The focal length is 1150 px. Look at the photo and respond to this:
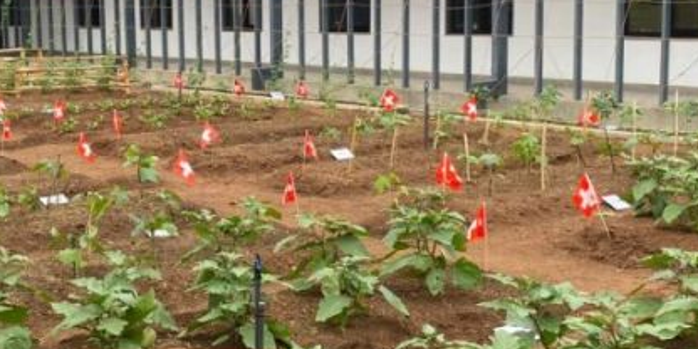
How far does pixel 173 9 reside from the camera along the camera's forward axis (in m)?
23.0

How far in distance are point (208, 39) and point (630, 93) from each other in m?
9.99

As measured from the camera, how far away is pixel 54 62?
21.1 meters

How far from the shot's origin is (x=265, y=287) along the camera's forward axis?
6286 mm

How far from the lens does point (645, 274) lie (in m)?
7.61

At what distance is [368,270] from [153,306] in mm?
1831

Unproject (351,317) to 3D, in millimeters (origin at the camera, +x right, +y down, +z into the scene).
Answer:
(8, 732, 5940)

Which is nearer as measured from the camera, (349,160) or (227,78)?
(349,160)

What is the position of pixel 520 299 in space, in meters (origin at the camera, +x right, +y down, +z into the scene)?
(0.83, 0.61, 5.79)

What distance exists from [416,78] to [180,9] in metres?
5.27

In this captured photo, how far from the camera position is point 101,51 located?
24489 mm

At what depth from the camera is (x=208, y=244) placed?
19.9 feet

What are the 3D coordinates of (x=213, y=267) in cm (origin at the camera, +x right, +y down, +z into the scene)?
(-61, 42, 513)

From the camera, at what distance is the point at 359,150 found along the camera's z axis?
12175 millimetres

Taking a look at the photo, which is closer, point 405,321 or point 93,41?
point 405,321

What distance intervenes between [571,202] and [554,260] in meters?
1.74

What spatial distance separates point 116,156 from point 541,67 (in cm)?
606

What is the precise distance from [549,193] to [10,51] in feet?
53.9

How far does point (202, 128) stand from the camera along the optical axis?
13985mm

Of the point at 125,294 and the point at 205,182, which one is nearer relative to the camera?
the point at 125,294

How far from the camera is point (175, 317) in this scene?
575cm

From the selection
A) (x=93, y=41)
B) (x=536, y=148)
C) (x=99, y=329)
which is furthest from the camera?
(x=93, y=41)

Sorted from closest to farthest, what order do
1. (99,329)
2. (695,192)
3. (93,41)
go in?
(99,329)
(695,192)
(93,41)
